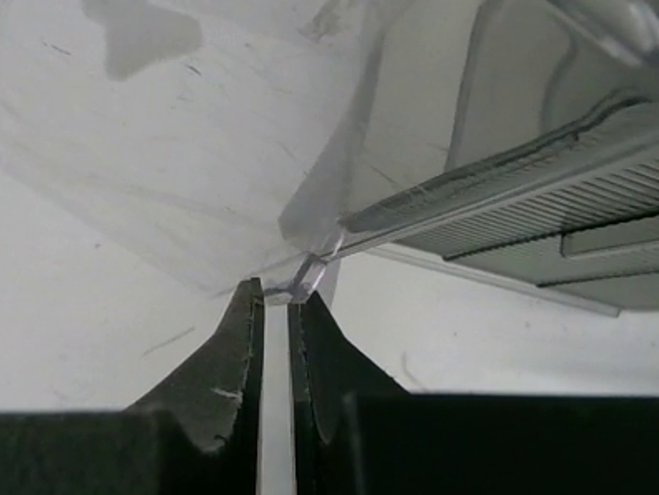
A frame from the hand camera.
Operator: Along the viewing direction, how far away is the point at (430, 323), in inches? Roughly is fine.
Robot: 21 in.
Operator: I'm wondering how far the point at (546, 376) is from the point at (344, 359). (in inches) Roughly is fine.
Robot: 12 in.
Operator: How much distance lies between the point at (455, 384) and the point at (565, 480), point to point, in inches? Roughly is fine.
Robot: 18 in.
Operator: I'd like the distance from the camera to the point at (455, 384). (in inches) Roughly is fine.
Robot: 19 in.
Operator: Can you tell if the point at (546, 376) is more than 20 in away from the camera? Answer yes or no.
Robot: No.
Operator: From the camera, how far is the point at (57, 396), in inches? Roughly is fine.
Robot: 30 in.
